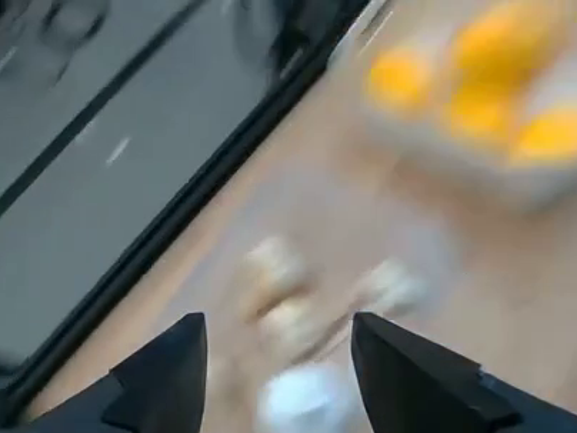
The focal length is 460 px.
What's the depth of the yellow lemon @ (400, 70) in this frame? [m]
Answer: 0.355
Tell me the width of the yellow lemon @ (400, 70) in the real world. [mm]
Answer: 47
